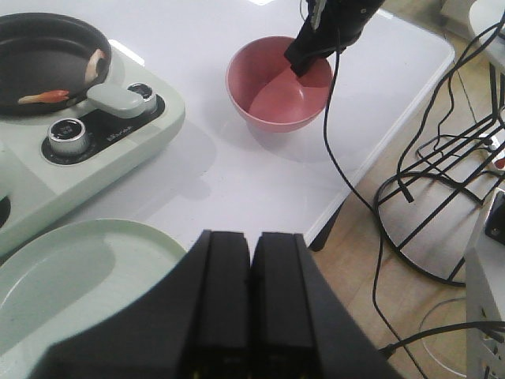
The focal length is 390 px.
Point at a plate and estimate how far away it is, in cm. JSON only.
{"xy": [84, 270], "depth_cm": 35.9}
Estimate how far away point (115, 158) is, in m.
0.38
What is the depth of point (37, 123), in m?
0.39
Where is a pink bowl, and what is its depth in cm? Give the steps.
Pixel: (279, 102)
Edge pixels: (233, 56), (319, 112)
Size in pixels = sqrt((319 - 233)^2 + (112 - 56)^2) = 103 px
Physical size: about 12.8 cm
Distance = focal length * physical size / size in pixels = 390 * 12.8 / 103 = 48.5 cm
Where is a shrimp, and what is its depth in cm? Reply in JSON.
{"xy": [58, 95], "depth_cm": 38.3}
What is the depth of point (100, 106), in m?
0.37
